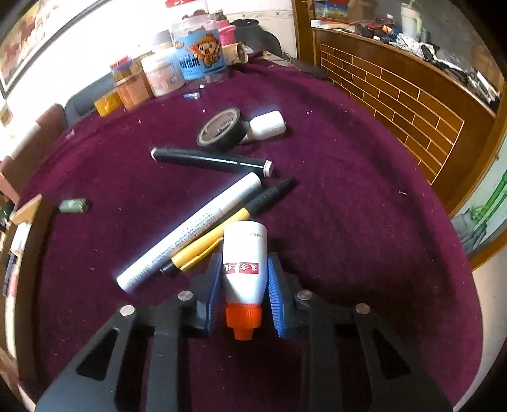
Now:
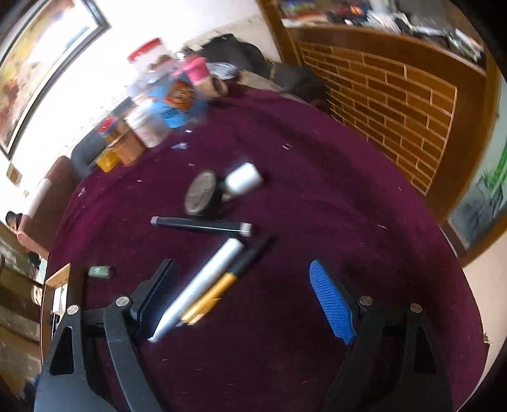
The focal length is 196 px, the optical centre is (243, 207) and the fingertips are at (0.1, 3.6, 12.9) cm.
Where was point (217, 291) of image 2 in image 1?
[224, 229]
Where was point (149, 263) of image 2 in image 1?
[135, 198]
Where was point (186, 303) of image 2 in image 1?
[182, 240]
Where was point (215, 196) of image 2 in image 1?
[238, 132]
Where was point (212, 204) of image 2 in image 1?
[231, 140]
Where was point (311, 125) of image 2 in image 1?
[335, 97]
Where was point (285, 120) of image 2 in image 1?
[311, 90]
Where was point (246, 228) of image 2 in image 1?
[268, 166]
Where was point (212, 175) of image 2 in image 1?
[236, 113]
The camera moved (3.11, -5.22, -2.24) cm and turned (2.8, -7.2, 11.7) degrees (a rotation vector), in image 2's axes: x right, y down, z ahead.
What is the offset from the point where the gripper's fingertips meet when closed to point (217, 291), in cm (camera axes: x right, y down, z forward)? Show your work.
In image 1: (224, 229)
Lens distortion: too large to triangulate
Depth ≈ 15.9 cm
Right of the camera ≈ -2.3 cm
Down from the camera ≈ 7.3 cm
From the fingertips = (right, down, depth) - fingertips = (-2.3, 7.3, 15.9) - (0.1, 3.6, 12.9) = (-2.4, 3.7, 3.0) cm
Is that point where the fingertips would close? no
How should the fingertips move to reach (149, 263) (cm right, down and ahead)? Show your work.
In image 1: (135, 198)
Lens distortion: too large to triangulate
Depth ≈ 21.7 cm
Right of the camera ≈ -11.9 cm
Down from the camera ≈ 7.0 cm
From the fingertips = (right, down, depth) - fingertips = (-11.9, 7.0, 21.7) - (0.1, 3.6, 12.9) = (-12.0, 3.4, 8.8) cm
Is that point where the fingertips would close? no
